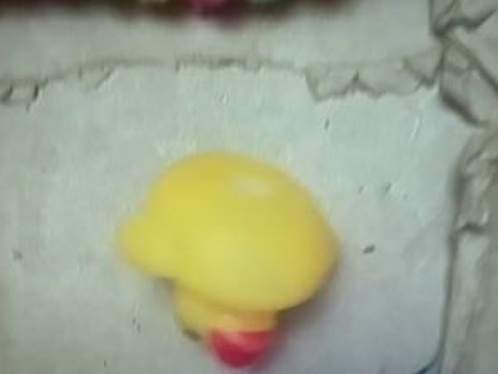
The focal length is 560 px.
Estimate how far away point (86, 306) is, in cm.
10.3
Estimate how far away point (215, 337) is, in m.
0.093
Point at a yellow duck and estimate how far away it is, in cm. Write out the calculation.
Pixel: (243, 244)
Edges: (154, 184), (296, 304)
Apparent span = sqrt((296 - 154)^2 + (304 - 184)^2) = 186 px
Real span: about 3.1 cm
Depth = focal length * real span / apparent span = 560 * 3.1 / 186 = 9.3 cm
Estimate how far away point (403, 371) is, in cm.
9.9
